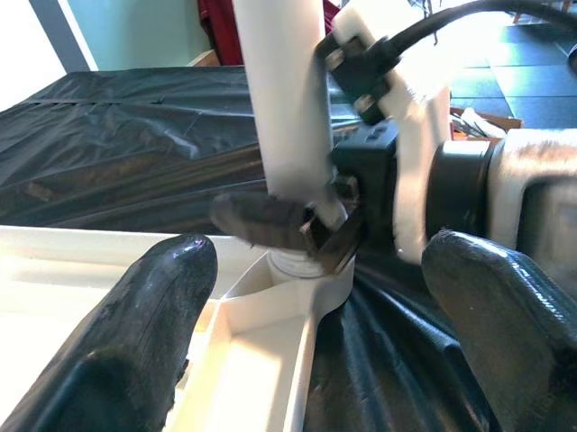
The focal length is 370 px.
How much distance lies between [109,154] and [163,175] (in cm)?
13.1

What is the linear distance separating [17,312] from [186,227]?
13.2 cm

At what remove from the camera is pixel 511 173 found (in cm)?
12.1

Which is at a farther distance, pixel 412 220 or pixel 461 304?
pixel 412 220

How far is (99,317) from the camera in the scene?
0.06 m

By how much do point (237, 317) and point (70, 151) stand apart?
1.466 feet

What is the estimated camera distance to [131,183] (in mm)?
405

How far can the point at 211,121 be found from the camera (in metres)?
0.50

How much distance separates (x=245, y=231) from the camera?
164 mm

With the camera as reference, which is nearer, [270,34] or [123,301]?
[123,301]

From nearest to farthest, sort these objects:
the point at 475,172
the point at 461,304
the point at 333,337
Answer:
the point at 461,304
the point at 475,172
the point at 333,337

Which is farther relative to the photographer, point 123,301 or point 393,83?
point 393,83

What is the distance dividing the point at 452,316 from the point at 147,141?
1.575 feet

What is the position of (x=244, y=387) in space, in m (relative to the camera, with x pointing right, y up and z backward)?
(-0.024, -0.086, -0.181)

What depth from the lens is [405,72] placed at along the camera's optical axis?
0.420ft

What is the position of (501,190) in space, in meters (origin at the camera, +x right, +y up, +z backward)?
(0.071, 0.009, -0.123)

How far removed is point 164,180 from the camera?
39.8 centimetres

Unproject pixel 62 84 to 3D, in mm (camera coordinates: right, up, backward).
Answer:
(-523, 299, -814)

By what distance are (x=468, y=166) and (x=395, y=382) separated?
12.0 cm

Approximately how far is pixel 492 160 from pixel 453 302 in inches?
2.52

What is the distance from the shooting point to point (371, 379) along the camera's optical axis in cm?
19.0

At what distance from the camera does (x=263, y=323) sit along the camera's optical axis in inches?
8.07

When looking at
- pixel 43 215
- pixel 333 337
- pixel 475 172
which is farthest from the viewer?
pixel 43 215
